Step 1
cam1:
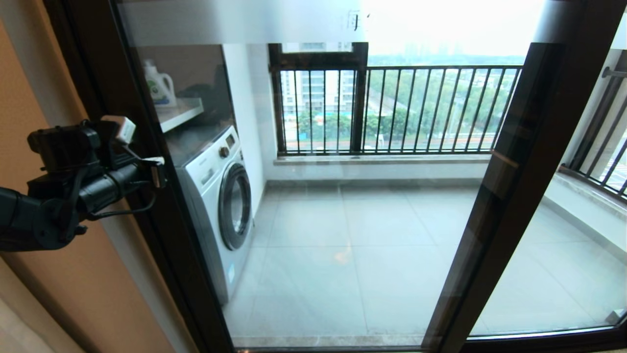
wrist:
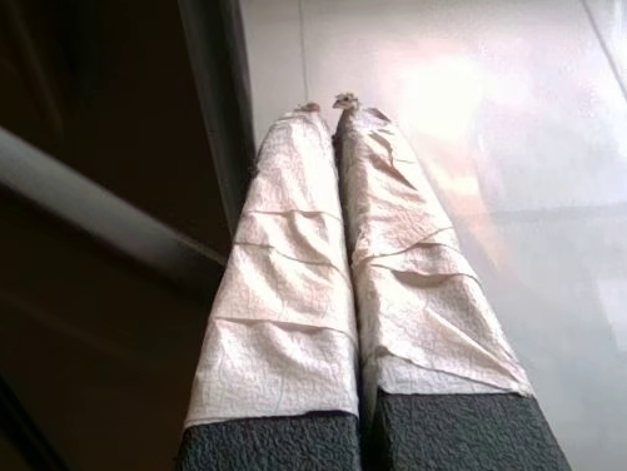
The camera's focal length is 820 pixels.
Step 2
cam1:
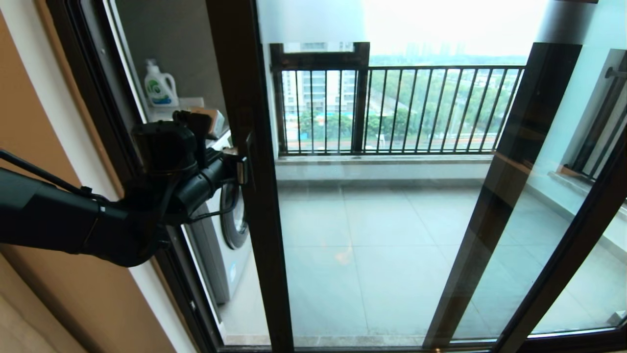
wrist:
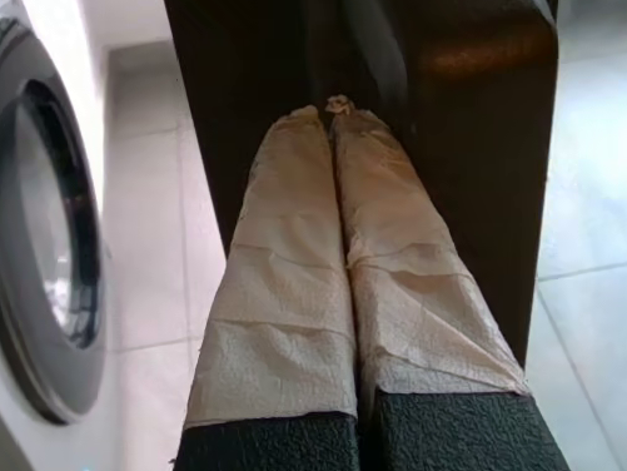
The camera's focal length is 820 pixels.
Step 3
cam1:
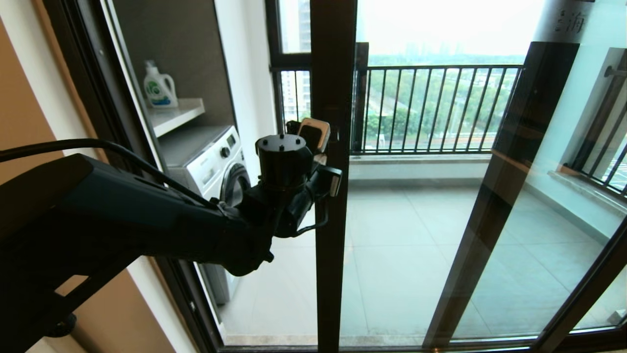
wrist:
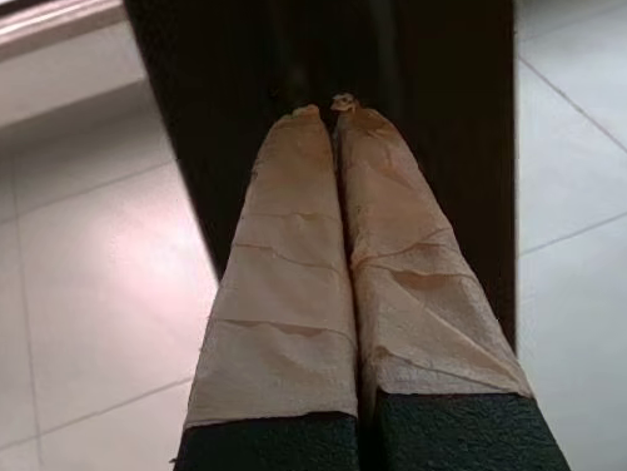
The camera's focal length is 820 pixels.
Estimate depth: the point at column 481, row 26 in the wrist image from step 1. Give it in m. The camera is 1.68 m from the point at column 481, row 26 in the wrist image from step 1.
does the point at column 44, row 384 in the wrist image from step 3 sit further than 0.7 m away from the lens Yes.
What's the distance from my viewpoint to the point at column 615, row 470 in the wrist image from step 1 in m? 1.14 m from the camera.
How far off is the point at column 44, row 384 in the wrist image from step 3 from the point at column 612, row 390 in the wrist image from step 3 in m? Estimated: 0.93 m.
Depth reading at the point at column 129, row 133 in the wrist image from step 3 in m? I'd say 1.90 m.
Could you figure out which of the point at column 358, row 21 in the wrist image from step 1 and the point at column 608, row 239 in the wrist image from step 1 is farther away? the point at column 358, row 21 in the wrist image from step 1
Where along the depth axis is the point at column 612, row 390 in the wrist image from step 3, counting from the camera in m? Around 1.29 m.
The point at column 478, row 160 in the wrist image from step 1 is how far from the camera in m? I'd say 1.48 m.
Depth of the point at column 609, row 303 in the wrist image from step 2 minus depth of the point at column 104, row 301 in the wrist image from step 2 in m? Around 0.25 m deeper.
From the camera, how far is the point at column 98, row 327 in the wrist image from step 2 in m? Depth: 1.09 m.
